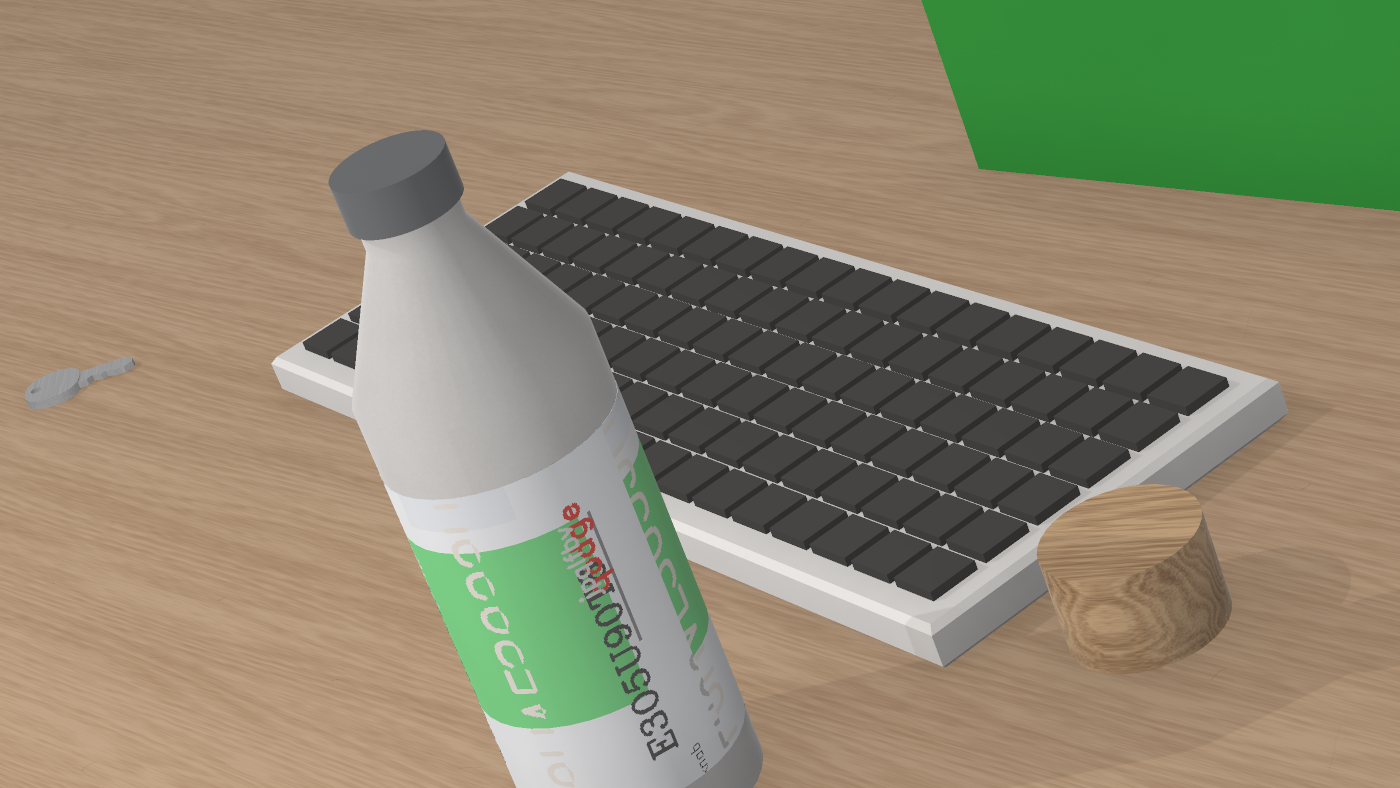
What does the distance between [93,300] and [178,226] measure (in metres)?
0.052

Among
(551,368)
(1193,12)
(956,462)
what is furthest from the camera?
(1193,12)

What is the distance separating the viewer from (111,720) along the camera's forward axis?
117.4 centimetres

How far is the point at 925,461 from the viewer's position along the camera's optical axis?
1112mm

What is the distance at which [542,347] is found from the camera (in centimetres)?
96.1

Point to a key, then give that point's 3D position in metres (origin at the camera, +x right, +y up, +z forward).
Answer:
(70,383), at (-0.220, 0.004, 1.387)

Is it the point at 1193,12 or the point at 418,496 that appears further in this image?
the point at 1193,12

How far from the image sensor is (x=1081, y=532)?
3.360 feet

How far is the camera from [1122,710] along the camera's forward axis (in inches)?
39.40

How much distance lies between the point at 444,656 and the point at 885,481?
0.139 meters

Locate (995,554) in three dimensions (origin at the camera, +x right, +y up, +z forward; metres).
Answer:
(0.079, -0.043, 1.058)

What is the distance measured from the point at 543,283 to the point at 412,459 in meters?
0.054

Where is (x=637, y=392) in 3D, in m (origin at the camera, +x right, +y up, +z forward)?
(-0.019, 0.000, 1.204)

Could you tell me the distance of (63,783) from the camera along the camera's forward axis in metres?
1.151

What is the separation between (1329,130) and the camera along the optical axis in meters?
1.179

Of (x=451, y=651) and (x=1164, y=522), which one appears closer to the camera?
(x=1164, y=522)

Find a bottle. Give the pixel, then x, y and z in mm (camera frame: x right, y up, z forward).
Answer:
(530, 497), at (-41, -25, 966)

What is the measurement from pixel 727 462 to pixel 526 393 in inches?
7.93

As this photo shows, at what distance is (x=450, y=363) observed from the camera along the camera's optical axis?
0.955 metres
